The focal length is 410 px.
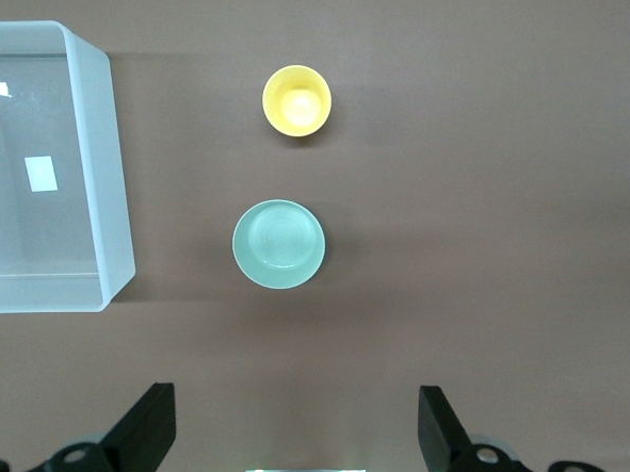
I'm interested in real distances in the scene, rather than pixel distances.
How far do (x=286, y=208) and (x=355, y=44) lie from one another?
0.232m

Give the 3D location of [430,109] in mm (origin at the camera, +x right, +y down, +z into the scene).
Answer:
(153, -168, 542)

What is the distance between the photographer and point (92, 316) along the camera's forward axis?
627 mm

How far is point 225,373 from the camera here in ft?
2.121

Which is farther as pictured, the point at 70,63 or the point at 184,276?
the point at 184,276

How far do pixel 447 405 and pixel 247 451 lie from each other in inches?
25.48

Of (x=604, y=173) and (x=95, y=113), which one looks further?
(x=604, y=173)

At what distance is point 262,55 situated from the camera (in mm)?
531

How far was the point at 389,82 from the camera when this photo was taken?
21.06 inches

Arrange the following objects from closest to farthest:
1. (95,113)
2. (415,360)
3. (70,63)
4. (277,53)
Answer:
(70,63)
(95,113)
(277,53)
(415,360)

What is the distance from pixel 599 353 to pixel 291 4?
676 millimetres

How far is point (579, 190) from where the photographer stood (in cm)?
56.2

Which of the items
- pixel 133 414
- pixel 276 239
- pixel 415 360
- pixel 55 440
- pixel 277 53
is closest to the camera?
pixel 133 414

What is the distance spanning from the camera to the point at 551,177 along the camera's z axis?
55.8 cm

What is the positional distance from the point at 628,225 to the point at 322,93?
47.1cm

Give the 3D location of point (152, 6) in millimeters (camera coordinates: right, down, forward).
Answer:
(-203, -288, 520)

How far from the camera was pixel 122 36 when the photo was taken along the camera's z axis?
52.9 cm

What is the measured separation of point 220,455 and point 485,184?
1.966 feet

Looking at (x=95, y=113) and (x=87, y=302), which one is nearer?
(x=95, y=113)

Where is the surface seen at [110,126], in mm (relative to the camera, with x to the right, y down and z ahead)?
(-263, -141, 534)

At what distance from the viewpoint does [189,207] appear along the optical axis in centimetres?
58.2

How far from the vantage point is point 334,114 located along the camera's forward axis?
1.794 ft

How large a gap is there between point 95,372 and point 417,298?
51.2cm
